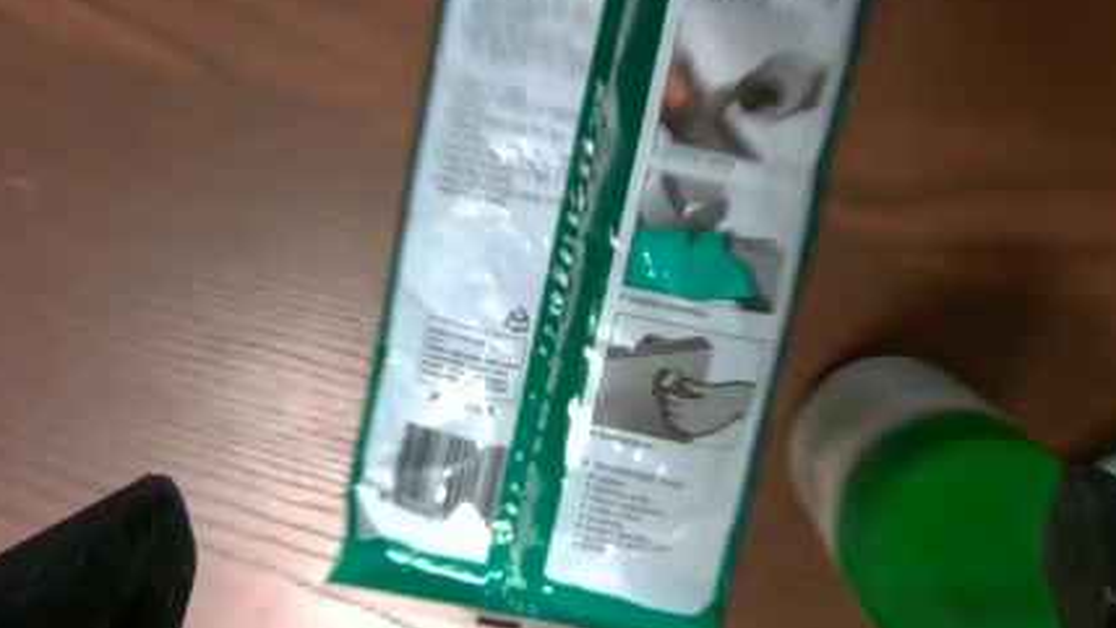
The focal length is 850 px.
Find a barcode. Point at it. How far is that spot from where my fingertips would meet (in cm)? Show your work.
Where the fingertips would meet: at (600, 548), depth ≈ 9.5 cm
Barcode: at (449, 472), depth ≈ 28.6 cm
Ahead = object depth − fingertip depth = 28.6 − 9.5 = 19.1 cm
Right of the fingertips ≈ -5.1 cm
Down from the fingertips ≈ 4.4 cm
Total distance = √(ahead² + right² + down²) = √(19.1² + (-5.1)² + 4.4²) = 20.3 cm
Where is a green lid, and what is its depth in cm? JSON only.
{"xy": [950, 493], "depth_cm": 21.5}
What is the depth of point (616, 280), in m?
0.273
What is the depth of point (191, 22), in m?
0.285
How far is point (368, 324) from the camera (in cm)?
29.8
